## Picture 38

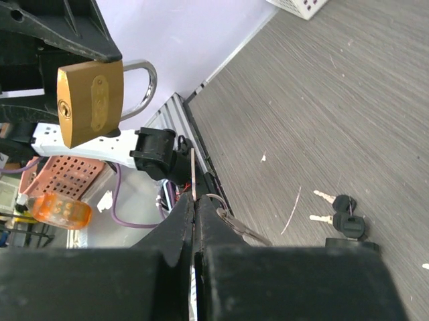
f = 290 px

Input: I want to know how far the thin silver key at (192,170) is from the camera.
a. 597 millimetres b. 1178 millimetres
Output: a.
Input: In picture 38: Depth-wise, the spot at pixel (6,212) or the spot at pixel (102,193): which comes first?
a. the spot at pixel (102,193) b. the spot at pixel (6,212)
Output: a.
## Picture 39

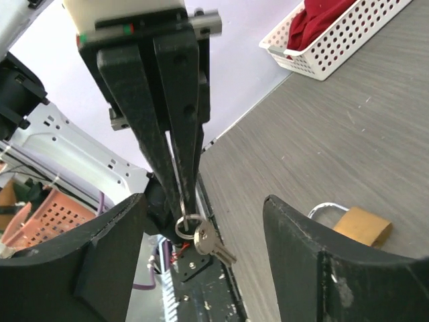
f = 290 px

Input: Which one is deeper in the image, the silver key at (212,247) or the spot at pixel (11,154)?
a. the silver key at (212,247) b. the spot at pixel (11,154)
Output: b.
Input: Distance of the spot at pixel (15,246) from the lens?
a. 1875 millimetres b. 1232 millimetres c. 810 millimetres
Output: c.
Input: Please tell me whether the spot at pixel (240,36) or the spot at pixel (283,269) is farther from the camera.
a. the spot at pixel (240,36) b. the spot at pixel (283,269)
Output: a.
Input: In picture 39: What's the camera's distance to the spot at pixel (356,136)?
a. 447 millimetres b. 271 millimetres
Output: a.
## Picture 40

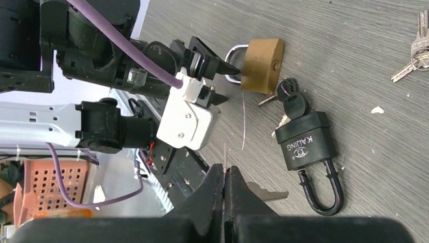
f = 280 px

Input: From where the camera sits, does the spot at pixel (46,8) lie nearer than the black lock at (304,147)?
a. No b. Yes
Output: b.
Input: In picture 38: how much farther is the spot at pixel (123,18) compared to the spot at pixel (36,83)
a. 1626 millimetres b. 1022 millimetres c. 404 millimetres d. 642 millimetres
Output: c.
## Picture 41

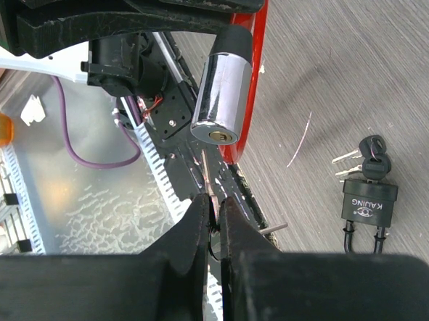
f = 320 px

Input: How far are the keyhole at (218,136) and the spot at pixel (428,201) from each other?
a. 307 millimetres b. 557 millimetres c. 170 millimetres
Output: a.
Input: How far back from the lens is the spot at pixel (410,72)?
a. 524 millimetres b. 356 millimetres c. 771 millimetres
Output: b.
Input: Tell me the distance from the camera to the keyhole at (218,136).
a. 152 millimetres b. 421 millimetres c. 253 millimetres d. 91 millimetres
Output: a.
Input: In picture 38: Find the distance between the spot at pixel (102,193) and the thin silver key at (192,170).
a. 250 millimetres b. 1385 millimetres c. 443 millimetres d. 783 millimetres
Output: c.
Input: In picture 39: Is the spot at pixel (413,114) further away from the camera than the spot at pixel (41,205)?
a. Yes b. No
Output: b.
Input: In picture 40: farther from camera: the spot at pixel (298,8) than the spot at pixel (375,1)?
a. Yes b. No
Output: a.
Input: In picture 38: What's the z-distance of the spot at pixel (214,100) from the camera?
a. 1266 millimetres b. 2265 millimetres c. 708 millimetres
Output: c.
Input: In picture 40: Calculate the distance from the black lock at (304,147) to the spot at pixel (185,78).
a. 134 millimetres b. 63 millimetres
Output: a.
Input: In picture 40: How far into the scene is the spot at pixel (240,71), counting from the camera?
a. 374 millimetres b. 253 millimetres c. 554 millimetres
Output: a.
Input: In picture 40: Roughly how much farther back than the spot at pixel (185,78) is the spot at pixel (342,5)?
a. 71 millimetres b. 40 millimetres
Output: b.
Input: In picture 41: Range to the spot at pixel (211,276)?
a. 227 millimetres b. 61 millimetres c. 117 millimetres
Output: c.
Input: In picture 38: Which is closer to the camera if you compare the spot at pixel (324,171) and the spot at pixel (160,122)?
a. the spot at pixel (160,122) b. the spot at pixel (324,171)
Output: b.
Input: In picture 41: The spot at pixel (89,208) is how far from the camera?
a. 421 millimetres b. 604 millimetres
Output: b.
